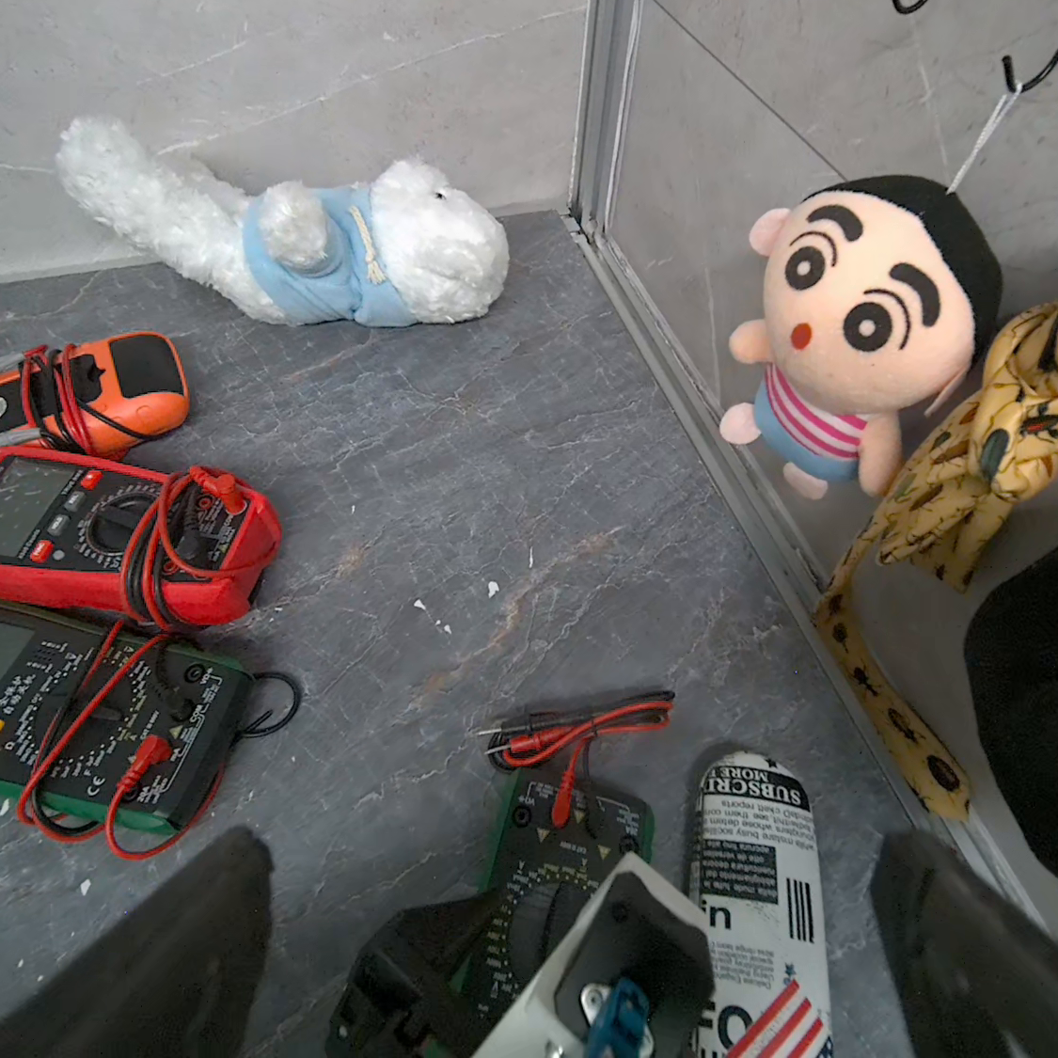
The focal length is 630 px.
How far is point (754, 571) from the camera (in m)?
0.441
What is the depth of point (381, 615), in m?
0.396
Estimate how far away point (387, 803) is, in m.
0.339
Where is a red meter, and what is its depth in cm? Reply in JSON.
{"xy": [64, 530], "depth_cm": 35.1}
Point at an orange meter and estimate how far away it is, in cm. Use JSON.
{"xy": [95, 397], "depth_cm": 40.9}
